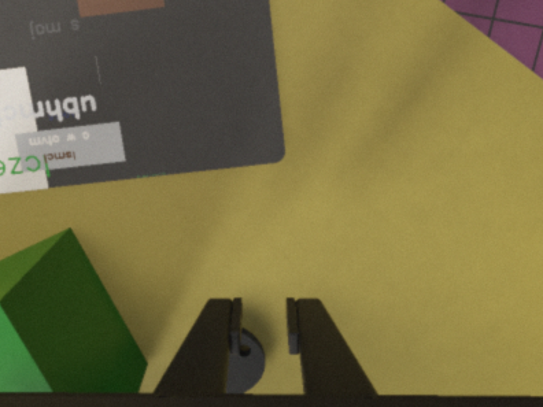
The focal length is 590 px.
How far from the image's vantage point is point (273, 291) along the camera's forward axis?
17.1 cm

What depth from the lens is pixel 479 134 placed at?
159mm

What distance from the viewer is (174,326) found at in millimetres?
174

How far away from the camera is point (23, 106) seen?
0.505ft

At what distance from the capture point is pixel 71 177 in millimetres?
160

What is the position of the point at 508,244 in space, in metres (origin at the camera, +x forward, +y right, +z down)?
(0.168, 0.066, 0.011)

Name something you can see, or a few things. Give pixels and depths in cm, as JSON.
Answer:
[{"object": "card", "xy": [117, 76], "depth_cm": 15.2}]

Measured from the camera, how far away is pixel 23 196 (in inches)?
6.37

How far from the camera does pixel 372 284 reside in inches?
6.74

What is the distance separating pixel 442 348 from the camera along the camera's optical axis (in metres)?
0.177
